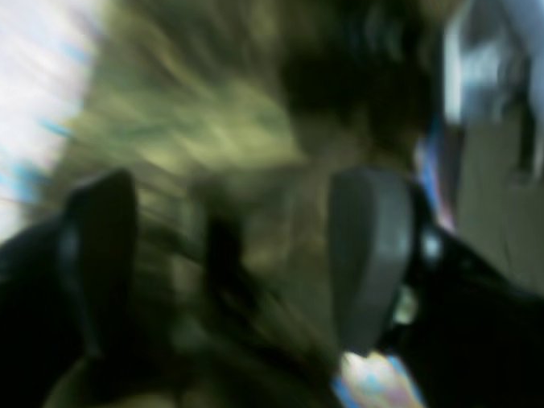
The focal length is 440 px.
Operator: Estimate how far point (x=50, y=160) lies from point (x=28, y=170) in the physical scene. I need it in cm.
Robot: 1.2 cm
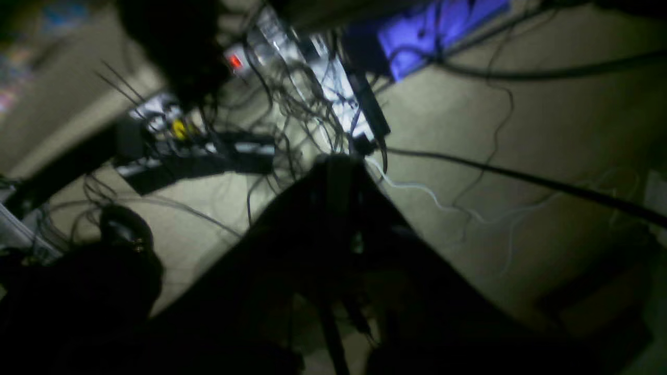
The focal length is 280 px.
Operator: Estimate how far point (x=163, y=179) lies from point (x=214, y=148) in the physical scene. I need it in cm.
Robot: 12.8 cm
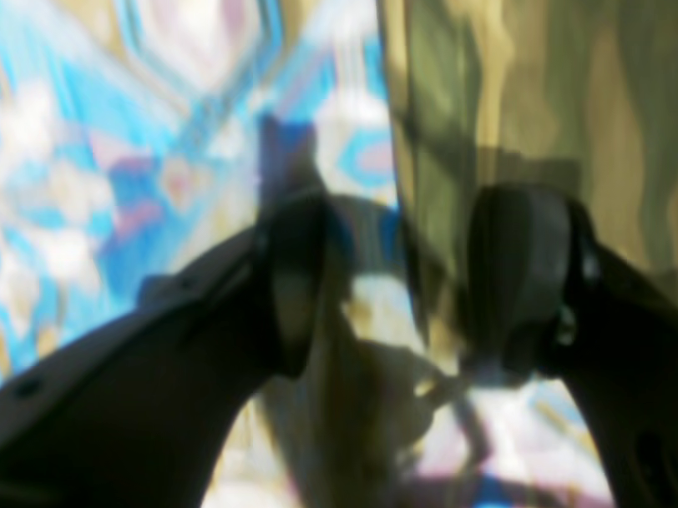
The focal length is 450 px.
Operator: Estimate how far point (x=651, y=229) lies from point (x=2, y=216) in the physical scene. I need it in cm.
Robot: 15.8 cm
